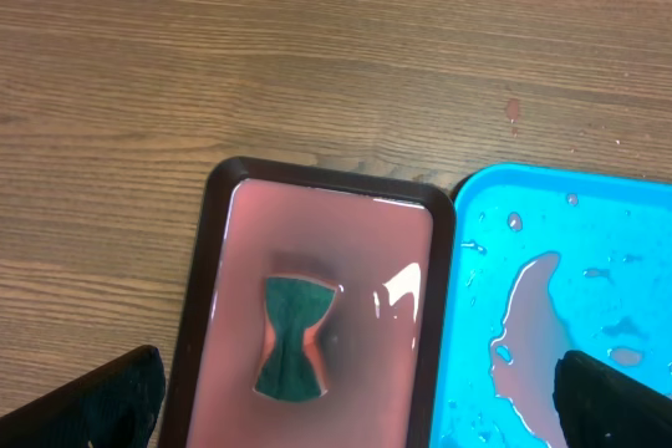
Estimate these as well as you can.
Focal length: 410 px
Prompt: How much more forward travel do the fingers need to be level with the sponge @ [293, 339], in metres?
Response: 0.16

Prompt: Relative to the claw's center line in the wrist camera, how far up or down is the dark red tray @ [359, 411], in metres? Count up as positive.
Response: -0.20

Prompt: Which direction and how far sideways to align the fingertips with the sponge @ [293, 339], in metres? Use signs: + is left.
Response: 0.05

